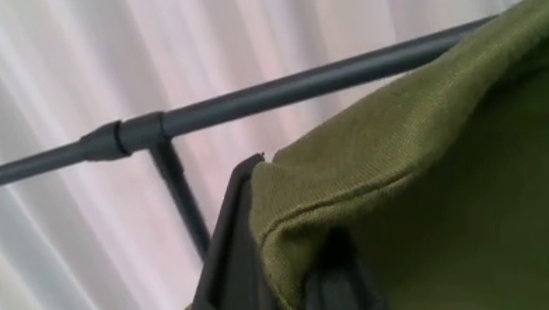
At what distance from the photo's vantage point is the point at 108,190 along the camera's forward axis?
1.158m

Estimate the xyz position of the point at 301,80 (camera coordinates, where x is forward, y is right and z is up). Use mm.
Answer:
(397, 22, 63)

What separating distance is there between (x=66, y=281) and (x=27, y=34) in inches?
29.57

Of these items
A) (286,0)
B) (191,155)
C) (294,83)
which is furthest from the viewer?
(191,155)

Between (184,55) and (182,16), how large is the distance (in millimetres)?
79

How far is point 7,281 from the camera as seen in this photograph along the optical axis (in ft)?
4.183

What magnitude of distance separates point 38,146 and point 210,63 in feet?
1.569

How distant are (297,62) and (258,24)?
11.1cm

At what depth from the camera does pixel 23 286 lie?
50.61 inches

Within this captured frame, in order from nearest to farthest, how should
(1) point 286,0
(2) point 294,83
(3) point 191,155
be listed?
(2) point 294,83, (1) point 286,0, (3) point 191,155

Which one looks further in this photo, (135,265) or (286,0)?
(135,265)

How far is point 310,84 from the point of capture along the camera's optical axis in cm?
39.3

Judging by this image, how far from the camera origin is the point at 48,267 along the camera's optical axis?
1.264 meters

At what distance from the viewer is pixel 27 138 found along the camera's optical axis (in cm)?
104.7

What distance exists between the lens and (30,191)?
1.127 meters

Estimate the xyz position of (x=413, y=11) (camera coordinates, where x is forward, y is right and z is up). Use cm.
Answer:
(89.9, 26.0, 26.8)

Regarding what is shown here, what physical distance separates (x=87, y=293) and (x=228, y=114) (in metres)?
1.153

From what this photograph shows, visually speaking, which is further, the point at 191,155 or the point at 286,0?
the point at 191,155

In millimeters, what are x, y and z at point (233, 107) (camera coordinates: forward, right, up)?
(408, -38, 42)

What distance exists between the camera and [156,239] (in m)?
1.250

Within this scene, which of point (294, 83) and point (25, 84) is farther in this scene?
point (25, 84)

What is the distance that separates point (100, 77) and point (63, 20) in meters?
0.134

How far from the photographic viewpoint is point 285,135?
1.077 m
